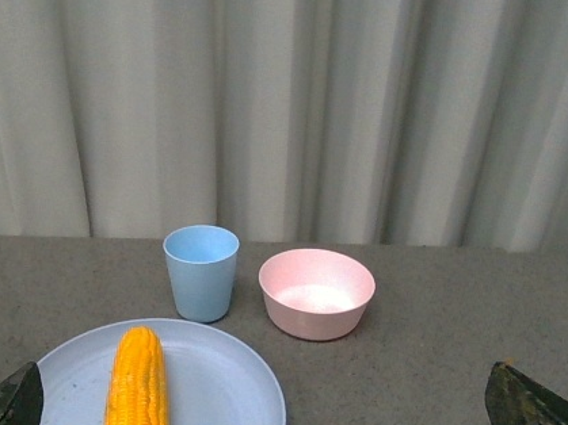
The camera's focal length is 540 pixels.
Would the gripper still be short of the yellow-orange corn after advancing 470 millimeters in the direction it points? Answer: No
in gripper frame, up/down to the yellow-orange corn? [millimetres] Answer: 231 down
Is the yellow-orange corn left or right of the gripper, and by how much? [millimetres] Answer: 64 left
